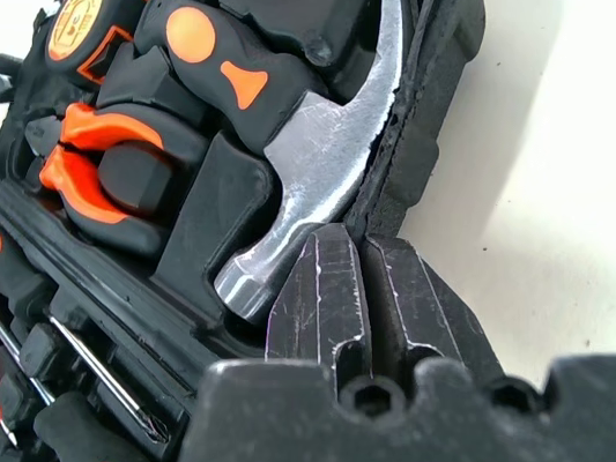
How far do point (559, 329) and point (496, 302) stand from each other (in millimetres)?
15

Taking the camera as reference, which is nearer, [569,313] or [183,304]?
[569,313]

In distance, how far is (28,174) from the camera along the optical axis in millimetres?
225

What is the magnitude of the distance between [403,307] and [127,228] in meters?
0.117

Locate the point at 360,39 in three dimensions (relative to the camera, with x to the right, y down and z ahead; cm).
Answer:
(1.5, -5.6, 13.3)

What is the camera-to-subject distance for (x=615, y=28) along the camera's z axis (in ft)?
0.375

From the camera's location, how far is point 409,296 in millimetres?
71

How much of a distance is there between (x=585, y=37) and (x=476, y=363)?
0.337ft

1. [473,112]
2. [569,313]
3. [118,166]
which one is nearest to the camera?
[569,313]

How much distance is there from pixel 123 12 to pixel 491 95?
6.55 inches

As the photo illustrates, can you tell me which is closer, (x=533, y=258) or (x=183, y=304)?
(x=533, y=258)

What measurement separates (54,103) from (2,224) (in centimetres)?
6.4

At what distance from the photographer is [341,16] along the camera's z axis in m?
0.134

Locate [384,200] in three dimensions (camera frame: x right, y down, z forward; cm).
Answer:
(1.7, -0.7, 10.1)

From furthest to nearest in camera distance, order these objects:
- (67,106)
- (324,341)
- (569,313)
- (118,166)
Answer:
(67,106) → (118,166) → (569,313) → (324,341)

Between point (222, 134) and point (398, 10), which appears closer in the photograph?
point (398, 10)

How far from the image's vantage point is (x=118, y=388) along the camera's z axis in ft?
0.494

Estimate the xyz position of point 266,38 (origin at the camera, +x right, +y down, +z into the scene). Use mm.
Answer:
(-14, -63, 150)

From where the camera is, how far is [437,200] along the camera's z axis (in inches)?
4.99

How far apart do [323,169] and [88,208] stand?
98mm

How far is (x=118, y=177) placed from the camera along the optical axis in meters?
0.179

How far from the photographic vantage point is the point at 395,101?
0.359ft

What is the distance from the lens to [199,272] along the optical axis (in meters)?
0.136
